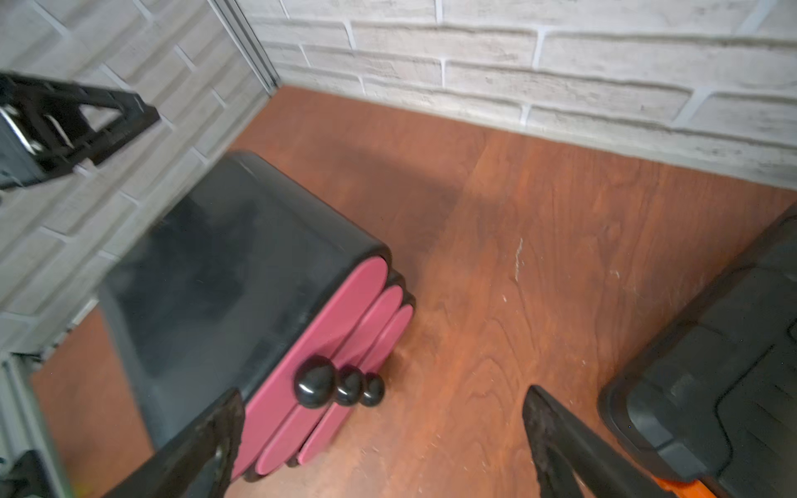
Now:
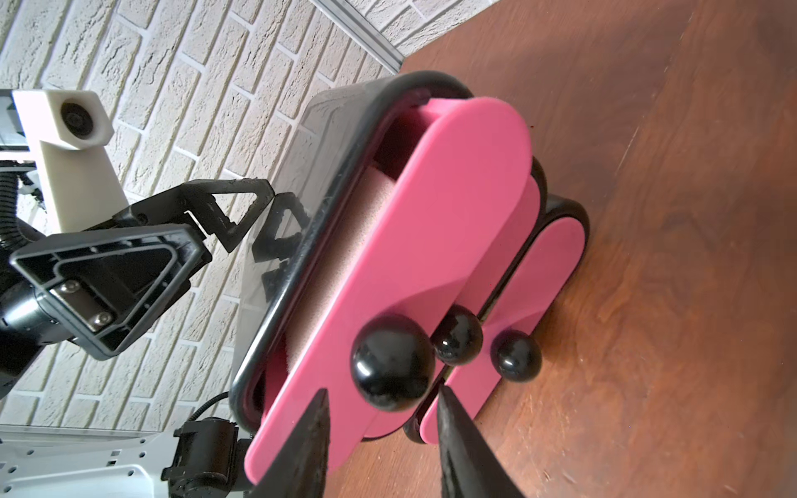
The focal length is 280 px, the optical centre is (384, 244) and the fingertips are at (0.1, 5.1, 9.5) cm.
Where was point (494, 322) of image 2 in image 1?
[364, 367]
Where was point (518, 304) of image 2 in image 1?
[376, 355]
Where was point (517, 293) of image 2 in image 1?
[378, 349]
